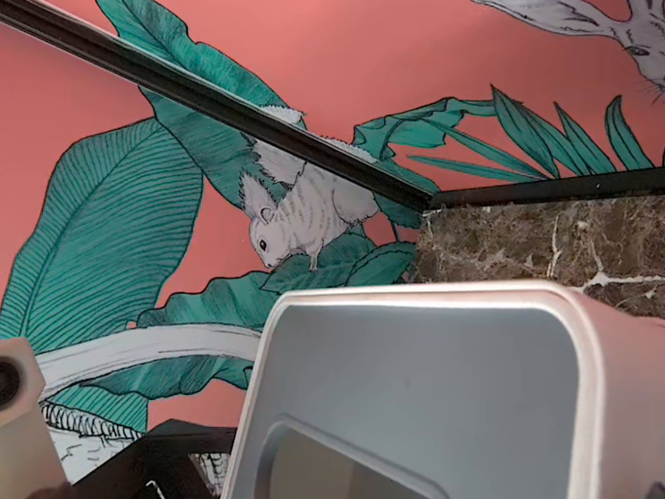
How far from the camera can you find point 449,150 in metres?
0.73

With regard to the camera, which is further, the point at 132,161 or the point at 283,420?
the point at 132,161

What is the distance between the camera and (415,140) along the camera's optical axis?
0.73 metres

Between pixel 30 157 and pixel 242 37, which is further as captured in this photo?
pixel 30 157

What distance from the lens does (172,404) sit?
80.2 cm

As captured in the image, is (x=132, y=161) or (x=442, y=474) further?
(x=132, y=161)

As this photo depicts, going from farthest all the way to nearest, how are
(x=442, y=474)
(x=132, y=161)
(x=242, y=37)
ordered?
(x=132, y=161)
(x=242, y=37)
(x=442, y=474)

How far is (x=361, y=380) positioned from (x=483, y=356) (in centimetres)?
4.8

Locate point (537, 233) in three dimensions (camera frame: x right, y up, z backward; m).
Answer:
(0.252, 0.020, -0.682)

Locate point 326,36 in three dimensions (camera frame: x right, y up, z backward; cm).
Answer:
(-0.5, 20.3, -55.8)

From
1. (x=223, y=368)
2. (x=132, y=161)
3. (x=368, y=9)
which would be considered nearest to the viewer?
(x=368, y=9)

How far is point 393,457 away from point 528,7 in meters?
0.37

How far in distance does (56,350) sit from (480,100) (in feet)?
1.94

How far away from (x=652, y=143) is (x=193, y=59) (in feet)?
1.79

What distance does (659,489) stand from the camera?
92 millimetres

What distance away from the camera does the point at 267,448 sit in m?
0.21

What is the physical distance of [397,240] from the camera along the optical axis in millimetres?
956

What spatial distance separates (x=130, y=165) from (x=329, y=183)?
30.1 cm

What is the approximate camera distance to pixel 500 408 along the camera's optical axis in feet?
0.37

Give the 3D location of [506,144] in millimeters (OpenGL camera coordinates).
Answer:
(206, 117, -653)

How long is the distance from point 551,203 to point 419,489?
0.61 m

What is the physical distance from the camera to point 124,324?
77.2 cm

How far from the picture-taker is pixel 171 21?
0.64 m
